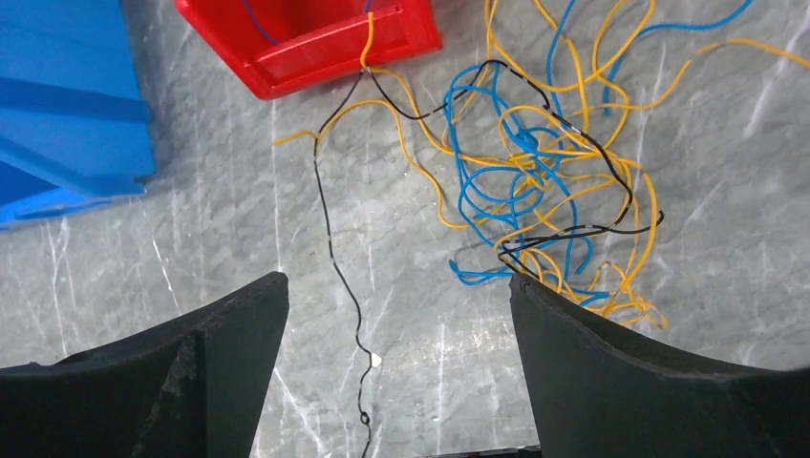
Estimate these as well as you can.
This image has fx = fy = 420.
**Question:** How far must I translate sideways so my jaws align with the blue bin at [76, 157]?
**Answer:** Just about 22.2 centimetres left.

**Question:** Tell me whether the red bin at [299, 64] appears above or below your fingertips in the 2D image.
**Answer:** The red bin at [299, 64] appears above the fingertips in the 2D image.

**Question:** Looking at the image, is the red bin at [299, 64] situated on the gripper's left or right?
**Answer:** Left, as far as I can tell.

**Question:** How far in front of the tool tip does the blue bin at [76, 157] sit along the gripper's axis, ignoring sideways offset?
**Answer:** About 13.2 centimetres.

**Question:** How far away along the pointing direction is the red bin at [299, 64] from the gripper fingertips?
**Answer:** Around 13.7 centimetres forward.

